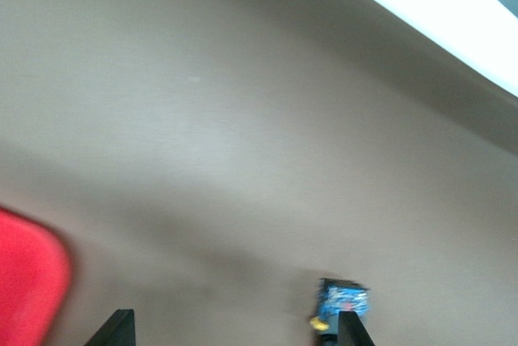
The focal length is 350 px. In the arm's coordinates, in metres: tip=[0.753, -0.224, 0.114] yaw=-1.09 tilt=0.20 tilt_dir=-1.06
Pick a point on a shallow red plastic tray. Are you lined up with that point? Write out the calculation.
Shallow red plastic tray: at (8, 273)
Where the gripper would land: (217, 251)
Error right in the picture ≈ -0.157 m
Error up in the picture ≈ -0.006 m
Picture right, in the arm's axes = (cos(yaw), sin(yaw)) = (cos(-1.09), sin(-1.09)) = (0.462, -0.887)
Picture up, in the arm's axes = (-sin(yaw), cos(yaw)) = (0.887, 0.462)
Move = error right · picture right + error up · picture up = -0.157 · (0.462, -0.887) + (-0.006) · (0.887, 0.462) = (-0.078, 0.136) m
Target = tip + move = (0.753, -0.224) + (-0.078, 0.136) = (0.675, -0.088) m
Length of the move = √((-0.078)² + 0.136²) = 0.157 m
Lined up (within 0.02 m)? 0.157 ≥ 0.02, so no
